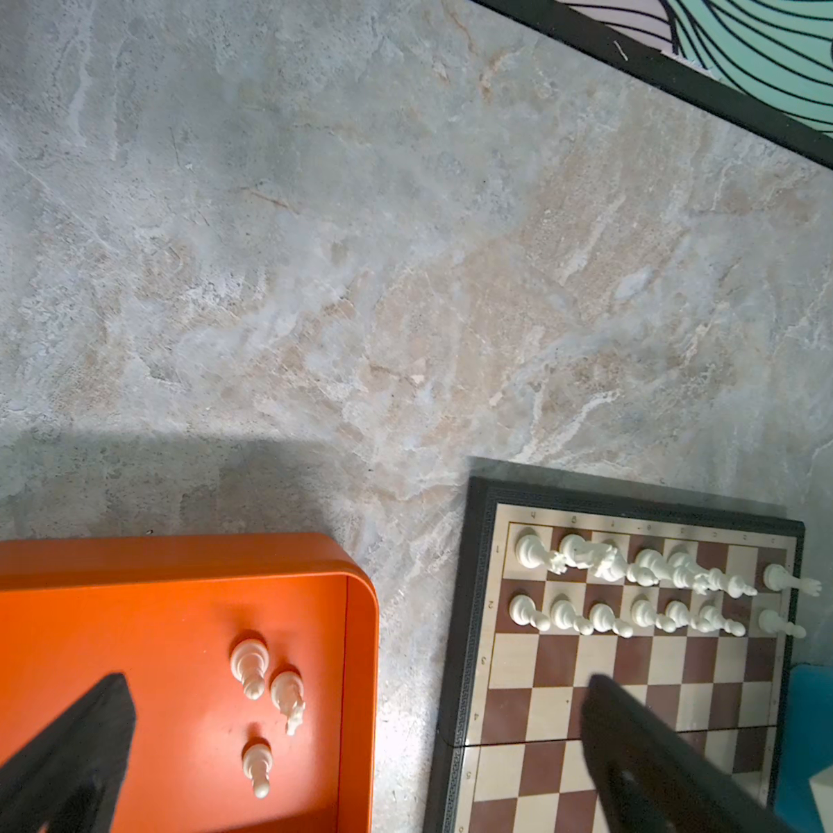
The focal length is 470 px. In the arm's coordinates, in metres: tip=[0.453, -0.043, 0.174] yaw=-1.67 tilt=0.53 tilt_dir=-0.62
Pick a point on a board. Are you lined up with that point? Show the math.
Board: at (511, 779)
Spot straight below the gripper: (266, 527)
Error right in the picture ≈ 0.146 m
Error up in the picture ≈ -0.153 m
Picture right, in the arm's axes = (cos(yaw), sin(yaw)) = (cos(-1.67), sin(-1.67)) = (-0.099, -0.995)
Picture up, in the arm's axes = (-sin(yaw), cos(yaw)) = (0.995, -0.099)
Move = error right × picture right + error up × picture up = 0.146 × (-0.099, -0.995) + (-0.153) × (0.995, -0.099) = (-0.167, -0.130) m
Target = tip + move = (0.453, -0.043) + (-0.167, -0.130) = (0.286, -0.173) m
Distance to move = √((-0.167)² + (-0.130)²) = 0.212 m
Lined up (within 0.02 m)? 0.212 ≥ 0.02, so no
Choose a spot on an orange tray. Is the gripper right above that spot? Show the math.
Orange tray: at (48, 614)
Spot straight below the gripper: (266, 527)
Error right in the picture ≈ -0.102 m
Error up in the picture ≈ -0.032 m
Picture right, in the arm's axes = (cos(yaw), sin(yaw)) = (cos(-1.67), sin(-1.67)) = (-0.099, -0.995)
Picture up, in the arm's axes = (-sin(yaw), cos(yaw)) = (0.995, -0.099)
Move = error right × picture right + error up × picture up = -0.102 × (-0.099, -0.995) + (-0.032) × (0.995, -0.099) = (-0.022, 0.105) m
Target = tip + move = (0.453, -0.043) + (-0.022, 0.105) = (0.431, 0.062) m
Distance to move = √((-0.022)² + 0.105²) = 0.107 m
Lined up (within 0.02 m)? 0.107 ≥ 0.02, so no
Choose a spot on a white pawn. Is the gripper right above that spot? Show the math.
White pawn: at (779, 579)
Spot straight below the gripper: (266, 527)
Error right in the picture ≈ 0.369 m
Error up in the picture ≈ -0.059 m
Picture right, in the arm's axes = (cos(yaw), sin(yaw)) = (cos(-1.67), sin(-1.67)) = (-0.099, -0.995)
Picture up, in the arm's axes = (-sin(yaw), cos(yaw)) = (0.995, -0.099)
Move = error right × picture right + error up × picture up = 0.369 × (-0.099, -0.995) + (-0.059) × (0.995, -0.099) = (-0.095, -0.361) m
Target = tip + move = (0.453, -0.043) + (-0.095, -0.361) = (0.358, -0.404) m
Distance to move = √((-0.095)² + (-0.361)²) = 0.373 m
Lined up (within 0.02 m)? 0.373 ≥ 0.02, so no
